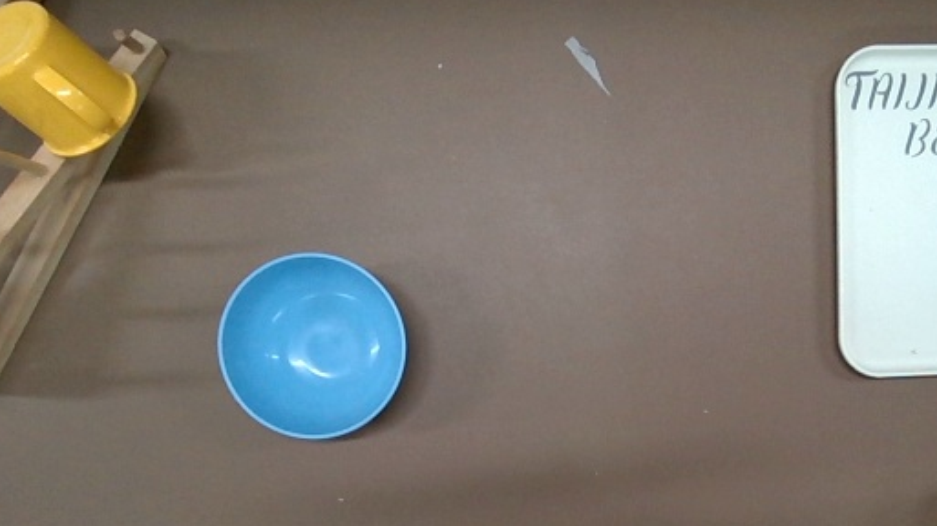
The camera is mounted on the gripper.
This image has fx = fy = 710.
How wide is the blue bowl, so I know how far to open the claw, in millimetres? Roughly is fine. 134 millimeters
The blue bowl or the yellow mug, farther from camera? The blue bowl
